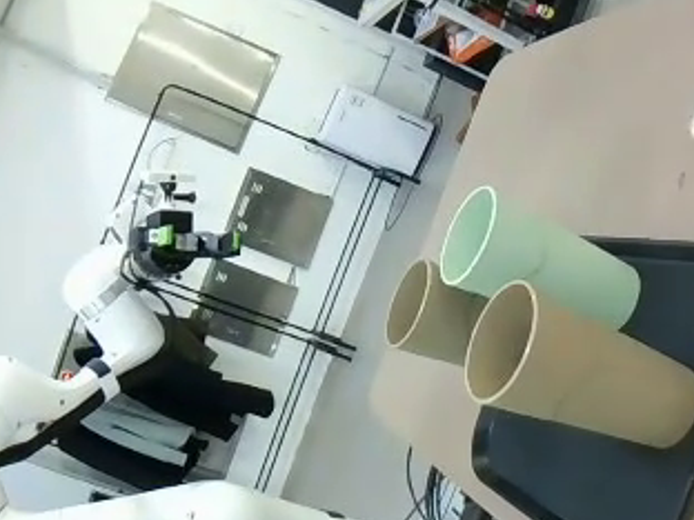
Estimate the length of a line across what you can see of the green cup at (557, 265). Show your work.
Real span ≈ 17.6 cm
Opposite edges: (448, 229), (640, 293)
Span in the image = √((640 - 448)² + (293 - 229)²) = 202 px
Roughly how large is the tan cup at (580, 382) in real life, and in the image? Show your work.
Real span ≈ 17.0 cm
Opposite edges: (476, 328), (681, 436)
Span in the image = √((681 - 476)² + (436 - 328)²) = 232 px
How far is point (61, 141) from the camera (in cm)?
406.7
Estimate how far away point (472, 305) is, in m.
0.703
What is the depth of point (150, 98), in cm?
416.8
